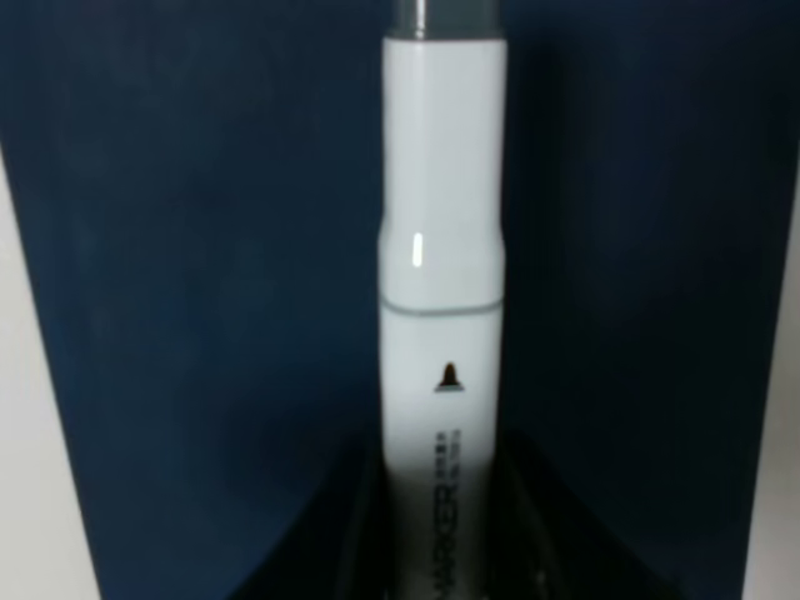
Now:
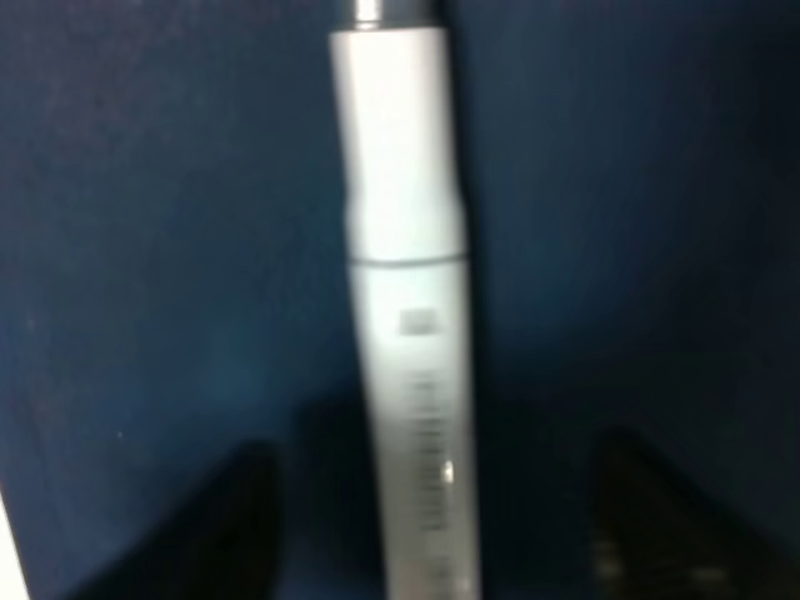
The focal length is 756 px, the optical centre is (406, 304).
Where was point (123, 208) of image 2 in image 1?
[167, 145]
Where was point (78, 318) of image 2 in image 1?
[128, 240]
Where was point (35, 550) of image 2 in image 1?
[86, 448]
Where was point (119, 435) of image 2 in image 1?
[161, 344]
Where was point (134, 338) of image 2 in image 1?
[175, 258]
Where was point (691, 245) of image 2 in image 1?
[640, 176]
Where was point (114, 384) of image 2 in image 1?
[157, 298]
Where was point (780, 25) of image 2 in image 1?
out of view
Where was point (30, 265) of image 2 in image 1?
[89, 195]
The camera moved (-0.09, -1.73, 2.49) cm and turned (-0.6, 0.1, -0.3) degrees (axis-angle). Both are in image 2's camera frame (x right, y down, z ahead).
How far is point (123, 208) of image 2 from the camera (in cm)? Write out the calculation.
In image 1: (167, 145)
Lens distortion: small
Corrected for the turn = (167, 145) rotated by (0.6, -0.1, 0.3) degrees = (166, 135)
Parallax in y = 135 - 208 = -73 px
Pixels from centre = 135 - 304 = -169 px
Depth = (focal length · move down - pixels from centre · move ahead) / parallax = (756 · (-1.73) - (-169) · 2.49) / (-73) = (-1307.88 - (-420.81)) / (-73) = -887.07 / (-73) = 12.2 cm
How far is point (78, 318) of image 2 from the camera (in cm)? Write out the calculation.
In image 1: (128, 240)
Lens distortion: small
Corrected for the turn = (128, 240) rotated by (0.6, -0.1, 0.3) degrees = (127, 231)
Parallax in y = 231 - 318 = -87 px
Pixels from centre = 231 - 304 = -73 px
Depth = (focal length · move down - pixels from centre · move ahead) / parallax = (756 · (-1.73) - (-73) · 2.49) / (-87) = (-1307.88 - (-181.77)) / (-87) = -1126.11 / (-87) = 12.9 cm
